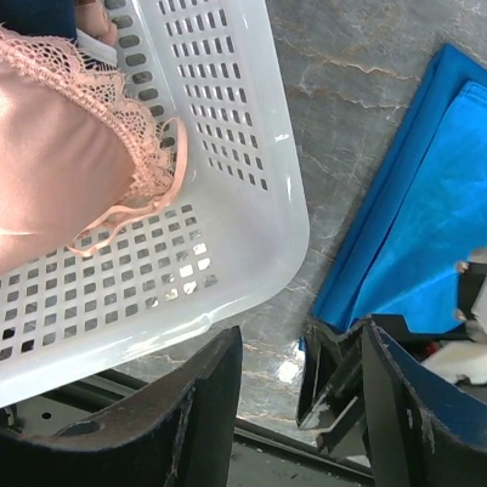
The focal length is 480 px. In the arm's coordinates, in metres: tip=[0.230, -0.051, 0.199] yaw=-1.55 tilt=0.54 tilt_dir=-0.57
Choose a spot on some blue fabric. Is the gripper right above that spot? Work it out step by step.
Blue fabric: at (483, 169)
Going straight down, the gripper lands at: (226, 215)
Gap right in the image: about 0.211 m
Gap up in the image: about 0.000 m
Image right, in the arm's axes = (cos(yaw), sin(yaw)) = (cos(-1.55), sin(-1.55)) = (0.021, -1.000)
Image up, in the arm's axes = (-sin(yaw), cos(yaw)) = (1.000, 0.021)
Move = gap right * image right + gap up * image up = 0.211 * (0.021, -1.000) + 0.000 * (1.000, 0.021) = (0.004, -0.211) m
New position = tip + move = (0.230, -0.051) + (0.004, -0.211) = (0.234, -0.262) m
Distance to move = sqrt(0.004^2 + (-0.211)^2) = 0.211 m
Lined up (within 0.02 m)? 0.211 >= 0.02, so no
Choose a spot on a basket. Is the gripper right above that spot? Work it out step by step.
Basket: at (64, 317)
Going straight down, the gripper lands at: (226, 215)
Gap right in the image: about -0.089 m
Gap up in the image: about -0.039 m
Image right, in the arm's axes = (cos(yaw), sin(yaw)) = (cos(-1.55), sin(-1.55)) = (0.021, -1.000)
Image up, in the arm's axes = (-sin(yaw), cos(yaw)) = (1.000, 0.021)
Move = gap right * image right + gap up * image up = -0.089 * (0.021, -1.000) + (-0.039) * (1.000, 0.021) = (-0.041, 0.088) m
New position = tip + move = (0.230, -0.051) + (-0.041, 0.088) = (0.189, 0.037) m
Distance to move = sqrt((-0.041)^2 + 0.088^2) = 0.097 m
Lined up (within 0.02 m)? 0.097 >= 0.02, so no
